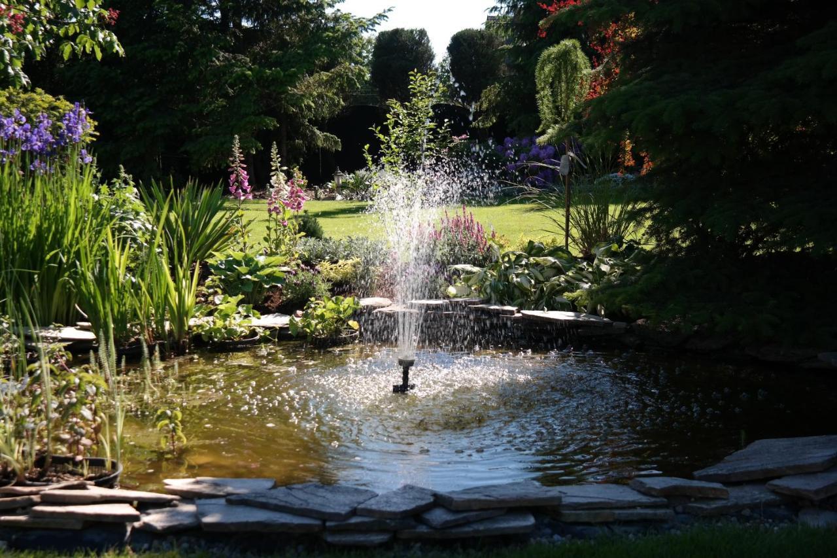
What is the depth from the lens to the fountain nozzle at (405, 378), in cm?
475.4
